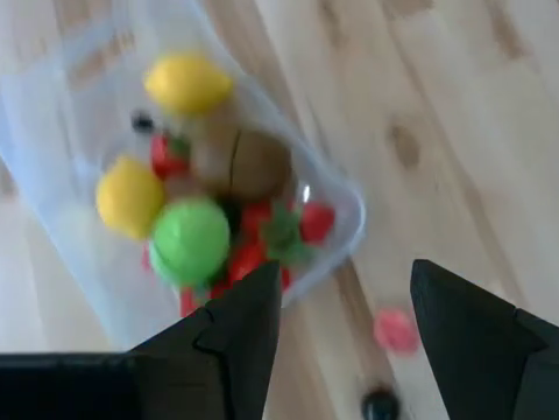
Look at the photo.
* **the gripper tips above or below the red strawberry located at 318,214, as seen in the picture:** below
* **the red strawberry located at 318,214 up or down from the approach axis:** down
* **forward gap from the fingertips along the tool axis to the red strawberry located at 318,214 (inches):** 5
